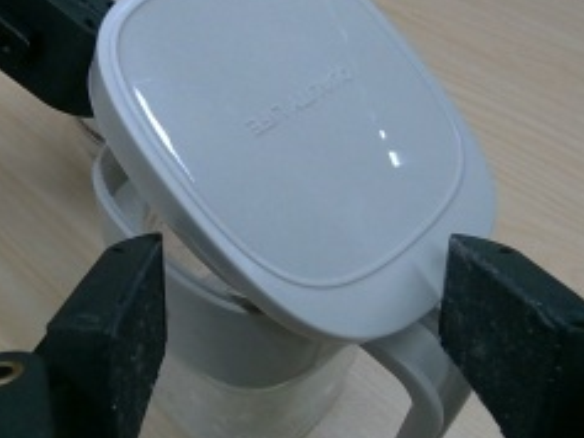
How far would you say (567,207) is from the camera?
0.989ft

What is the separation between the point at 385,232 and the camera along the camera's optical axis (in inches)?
4.90

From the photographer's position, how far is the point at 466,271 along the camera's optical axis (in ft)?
0.307

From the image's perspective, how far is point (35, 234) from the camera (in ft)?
0.797

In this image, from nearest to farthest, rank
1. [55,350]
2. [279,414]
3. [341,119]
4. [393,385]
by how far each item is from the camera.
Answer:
1. [55,350]
2. [341,119]
3. [279,414]
4. [393,385]

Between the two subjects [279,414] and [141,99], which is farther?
[279,414]

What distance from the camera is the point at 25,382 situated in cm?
6.0

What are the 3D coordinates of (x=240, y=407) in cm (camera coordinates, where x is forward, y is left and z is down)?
(15.6, 1.5, 5.6)

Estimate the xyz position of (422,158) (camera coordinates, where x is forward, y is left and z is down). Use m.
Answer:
(0.135, -0.032, -0.015)

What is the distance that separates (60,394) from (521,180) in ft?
0.973

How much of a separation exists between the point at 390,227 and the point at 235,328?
0.140ft

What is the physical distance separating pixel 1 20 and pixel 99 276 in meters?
0.063

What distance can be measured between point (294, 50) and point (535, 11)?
41.6cm

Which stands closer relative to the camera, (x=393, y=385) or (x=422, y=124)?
(x=422, y=124)

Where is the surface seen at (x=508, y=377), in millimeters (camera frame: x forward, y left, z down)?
(82, -32, 24)

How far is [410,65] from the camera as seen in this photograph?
0.470ft

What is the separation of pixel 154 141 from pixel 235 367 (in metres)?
0.060

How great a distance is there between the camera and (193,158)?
0.353 ft

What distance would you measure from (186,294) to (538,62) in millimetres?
381

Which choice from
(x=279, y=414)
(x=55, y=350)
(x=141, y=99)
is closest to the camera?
(x=55, y=350)

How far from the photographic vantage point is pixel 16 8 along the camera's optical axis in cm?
10.7

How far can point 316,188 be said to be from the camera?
120 mm
